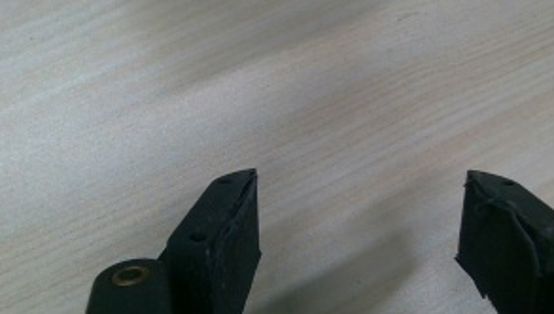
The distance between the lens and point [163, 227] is 117 mm.
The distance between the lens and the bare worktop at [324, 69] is 133 mm.
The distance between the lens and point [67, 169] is 121 mm.
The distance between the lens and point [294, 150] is 125 mm.
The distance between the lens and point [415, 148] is 126 mm.
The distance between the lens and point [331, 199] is 121 mm.
